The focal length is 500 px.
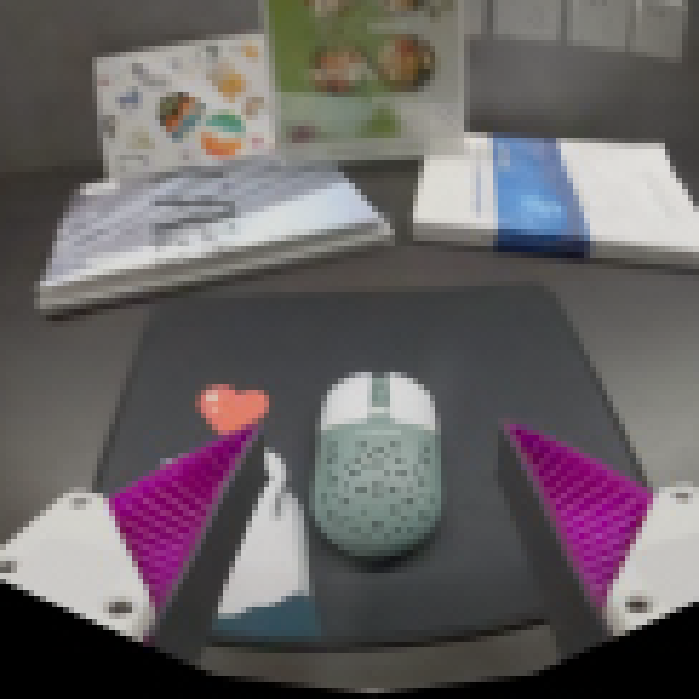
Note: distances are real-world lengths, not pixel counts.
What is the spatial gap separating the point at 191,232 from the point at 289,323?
5.83 inches

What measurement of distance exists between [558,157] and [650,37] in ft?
0.820

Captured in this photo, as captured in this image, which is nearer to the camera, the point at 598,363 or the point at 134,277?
the point at 598,363

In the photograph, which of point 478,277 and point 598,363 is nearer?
point 598,363

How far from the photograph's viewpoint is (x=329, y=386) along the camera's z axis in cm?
30.2

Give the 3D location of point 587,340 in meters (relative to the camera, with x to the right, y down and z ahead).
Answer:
(0.165, 0.000, 0.325)

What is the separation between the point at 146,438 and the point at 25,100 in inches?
21.87

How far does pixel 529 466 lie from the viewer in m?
0.128

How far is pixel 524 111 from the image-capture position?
55.9cm

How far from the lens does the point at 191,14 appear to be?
46.7 centimetres

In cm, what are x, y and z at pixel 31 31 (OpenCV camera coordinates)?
(-43.0, -38.0, 45.3)

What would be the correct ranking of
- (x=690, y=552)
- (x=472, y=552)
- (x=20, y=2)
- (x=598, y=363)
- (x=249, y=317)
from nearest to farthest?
(x=690, y=552) < (x=472, y=552) < (x=598, y=363) < (x=249, y=317) < (x=20, y=2)

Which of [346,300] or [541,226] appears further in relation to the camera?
[541,226]

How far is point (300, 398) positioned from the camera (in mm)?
295

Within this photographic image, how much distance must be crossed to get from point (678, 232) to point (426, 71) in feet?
1.007

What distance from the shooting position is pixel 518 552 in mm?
215

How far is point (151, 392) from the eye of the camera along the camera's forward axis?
29.7 cm

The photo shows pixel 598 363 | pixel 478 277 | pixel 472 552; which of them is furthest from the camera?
pixel 478 277

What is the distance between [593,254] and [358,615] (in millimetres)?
343

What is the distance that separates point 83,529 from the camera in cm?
9.3

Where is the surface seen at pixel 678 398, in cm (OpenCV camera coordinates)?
(21.2, 4.4, 27.6)

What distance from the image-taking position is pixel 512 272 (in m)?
0.389

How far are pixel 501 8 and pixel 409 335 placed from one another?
1.400ft
